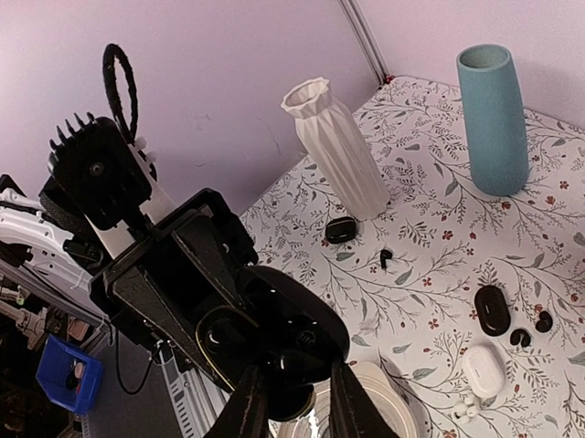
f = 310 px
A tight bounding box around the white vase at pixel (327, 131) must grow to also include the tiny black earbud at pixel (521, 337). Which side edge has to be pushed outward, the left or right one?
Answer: right
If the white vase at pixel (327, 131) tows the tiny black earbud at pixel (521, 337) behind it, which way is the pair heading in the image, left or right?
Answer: left
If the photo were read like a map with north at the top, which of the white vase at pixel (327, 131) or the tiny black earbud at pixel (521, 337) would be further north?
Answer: the white vase
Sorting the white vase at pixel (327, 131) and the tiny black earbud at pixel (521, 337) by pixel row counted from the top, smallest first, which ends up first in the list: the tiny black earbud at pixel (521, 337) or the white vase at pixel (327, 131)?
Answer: the white vase
